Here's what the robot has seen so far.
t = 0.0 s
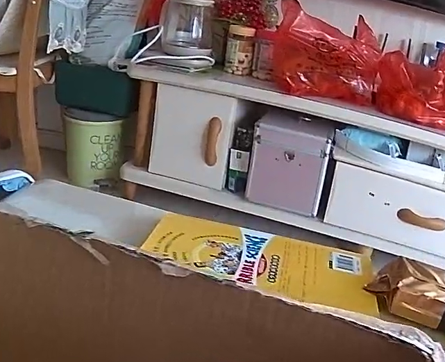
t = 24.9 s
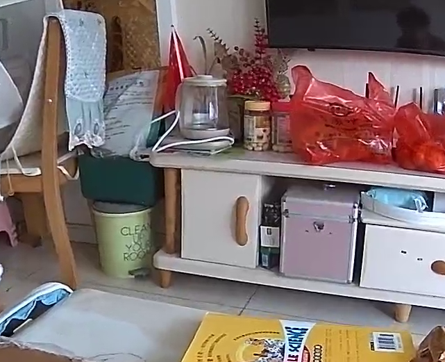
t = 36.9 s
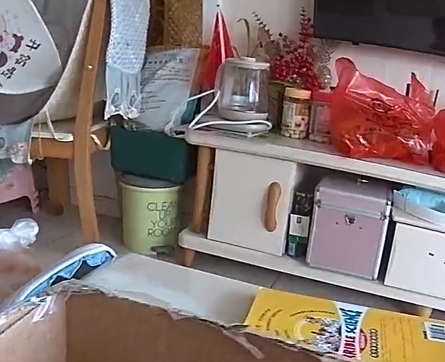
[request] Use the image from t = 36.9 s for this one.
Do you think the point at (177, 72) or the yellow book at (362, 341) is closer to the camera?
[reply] The yellow book at (362, 341)
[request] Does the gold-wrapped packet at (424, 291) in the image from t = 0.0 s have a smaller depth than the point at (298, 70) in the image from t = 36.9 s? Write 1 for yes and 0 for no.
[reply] 1
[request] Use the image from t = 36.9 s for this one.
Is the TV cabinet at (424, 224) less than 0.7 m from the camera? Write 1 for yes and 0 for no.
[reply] 0
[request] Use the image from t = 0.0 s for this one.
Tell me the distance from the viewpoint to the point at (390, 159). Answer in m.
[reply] About 1.4 m
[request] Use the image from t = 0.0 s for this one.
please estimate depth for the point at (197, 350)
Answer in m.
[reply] About 0.3 m
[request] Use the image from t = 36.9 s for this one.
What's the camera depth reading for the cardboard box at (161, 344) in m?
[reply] About 0.3 m
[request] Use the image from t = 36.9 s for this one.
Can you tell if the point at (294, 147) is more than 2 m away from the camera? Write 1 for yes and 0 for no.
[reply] 0
